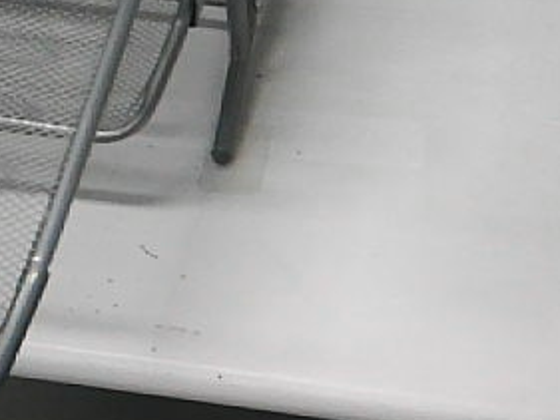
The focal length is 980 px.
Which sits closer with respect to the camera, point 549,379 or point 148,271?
point 549,379

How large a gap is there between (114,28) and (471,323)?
192 millimetres

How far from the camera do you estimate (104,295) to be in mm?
440

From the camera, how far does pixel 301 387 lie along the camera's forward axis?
0.410 metres

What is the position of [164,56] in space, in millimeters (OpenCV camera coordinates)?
(-50, -66, 432)

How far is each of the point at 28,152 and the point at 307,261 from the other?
0.151 m

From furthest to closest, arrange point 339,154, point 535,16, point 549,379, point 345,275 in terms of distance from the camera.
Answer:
point 535,16 > point 339,154 > point 345,275 > point 549,379

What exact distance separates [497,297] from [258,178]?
127 mm

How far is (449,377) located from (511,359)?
0.091 feet

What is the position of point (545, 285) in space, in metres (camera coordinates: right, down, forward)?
(0.117, 0.033, 0.429)

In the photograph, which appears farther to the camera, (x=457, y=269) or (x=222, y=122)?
(x=222, y=122)

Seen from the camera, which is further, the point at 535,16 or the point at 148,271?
the point at 535,16

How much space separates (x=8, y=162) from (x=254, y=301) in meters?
0.145

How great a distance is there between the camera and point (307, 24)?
0.526m

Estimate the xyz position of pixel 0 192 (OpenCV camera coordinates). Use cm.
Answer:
(-13.3, -0.8, 47.6)

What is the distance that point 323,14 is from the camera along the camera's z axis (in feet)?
1.735

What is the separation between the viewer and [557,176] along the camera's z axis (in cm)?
46.2

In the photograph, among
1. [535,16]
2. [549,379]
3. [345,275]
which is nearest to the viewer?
[549,379]

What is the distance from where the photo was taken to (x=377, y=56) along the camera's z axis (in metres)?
0.511

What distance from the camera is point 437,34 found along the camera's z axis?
518 millimetres

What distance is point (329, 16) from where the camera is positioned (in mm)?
529

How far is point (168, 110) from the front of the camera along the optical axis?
0.498 m

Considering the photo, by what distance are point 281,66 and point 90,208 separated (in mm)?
124
